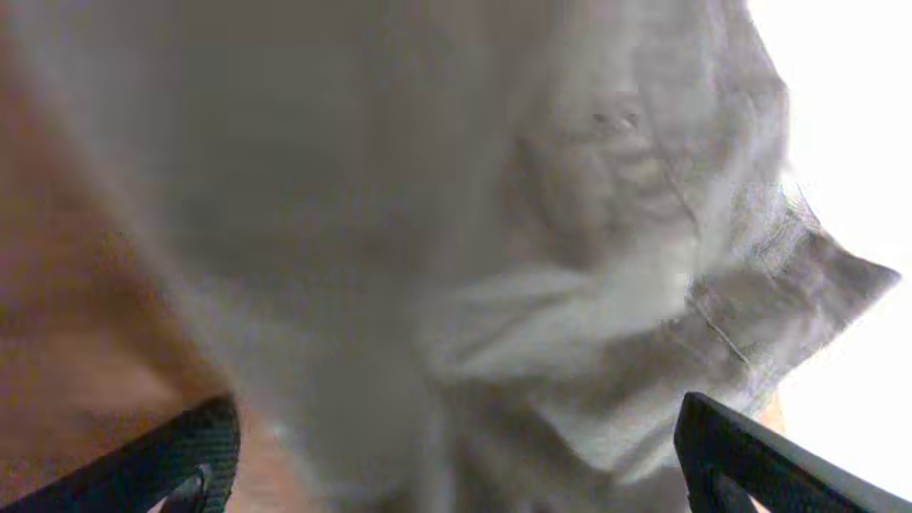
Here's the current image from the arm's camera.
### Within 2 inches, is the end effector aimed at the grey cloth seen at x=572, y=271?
Yes.

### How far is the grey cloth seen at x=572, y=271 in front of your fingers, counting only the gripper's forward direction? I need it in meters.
Still 0.064 meters.

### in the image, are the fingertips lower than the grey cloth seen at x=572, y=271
Yes.

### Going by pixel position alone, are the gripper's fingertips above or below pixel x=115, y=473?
The gripper's fingertips appear above pixel x=115, y=473 in the photo.

